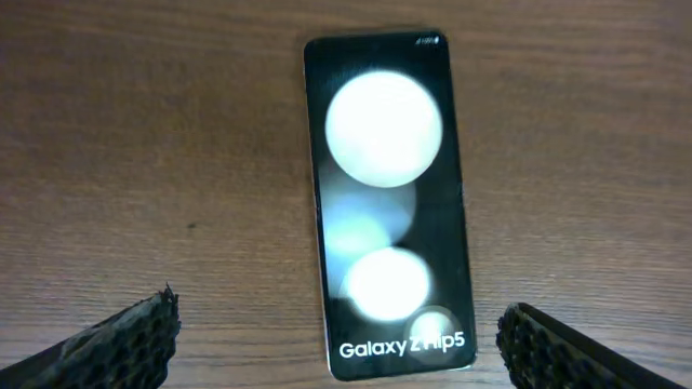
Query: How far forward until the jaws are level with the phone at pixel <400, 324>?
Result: Still 5.4 cm.
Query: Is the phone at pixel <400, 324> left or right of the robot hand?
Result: Right, judging by the image.
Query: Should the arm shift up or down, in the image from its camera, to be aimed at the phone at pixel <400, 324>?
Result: Down.
